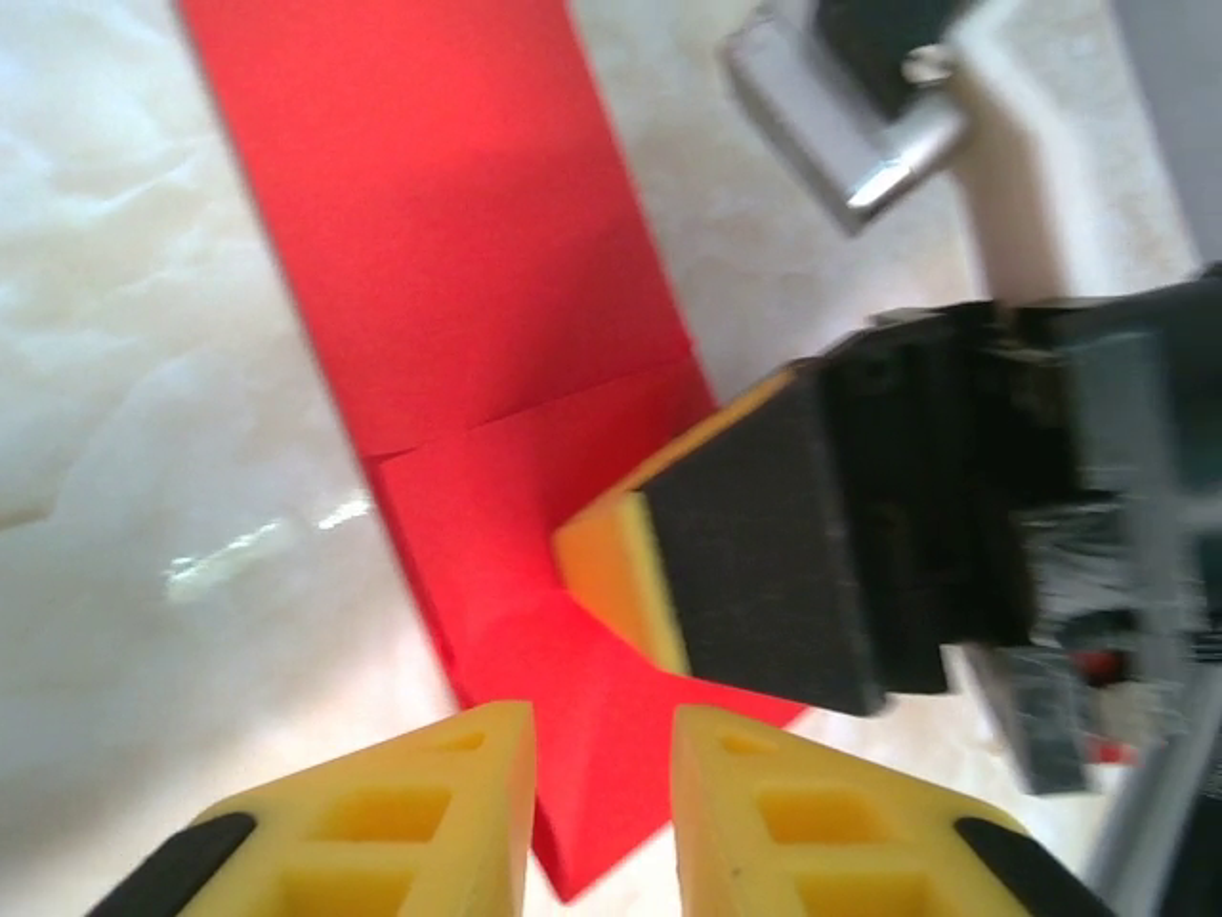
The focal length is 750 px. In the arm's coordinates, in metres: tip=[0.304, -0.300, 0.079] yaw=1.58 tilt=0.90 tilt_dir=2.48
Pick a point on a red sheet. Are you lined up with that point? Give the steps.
Red sheet: pixel (426, 144)
Spot straight below the gripper: (399, 699)
Offset right in the picture ≈ -0.003 m
Offset up in the picture ≈ 0.116 m
Picture right, in the arm's axes = (cos(yaw), sin(yaw)) = (cos(1.58), sin(1.58)) = (-0.009, 1.000)
Picture up, in the arm's axes = (-sin(yaw), cos(yaw)) = (-1.000, -0.009)
Move = offset right * picture right + offset up * picture up = -0.003 * (-0.009, 1.000) + 0.116 * (-1.000, -0.009) = (-0.116, -0.004) m
Target = tip + move = (0.304, -0.300) + (-0.116, -0.004) = (0.188, -0.304) m
Length of the move = sqrt((-0.116)^2 + (-0.004)^2) = 0.116 m
Lined up (within 0.02 m)? 0.116 >= 0.02, so no
